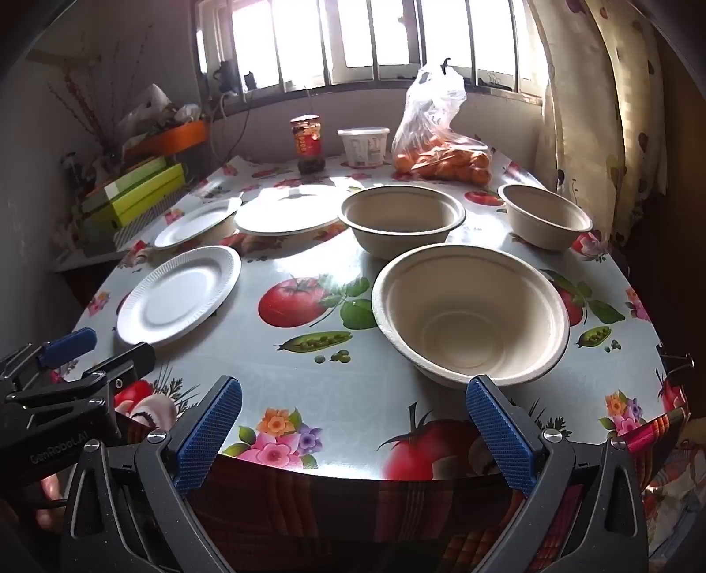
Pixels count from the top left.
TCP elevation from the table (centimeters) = 4.4
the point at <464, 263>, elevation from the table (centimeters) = 3.5
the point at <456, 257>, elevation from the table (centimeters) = 3.8
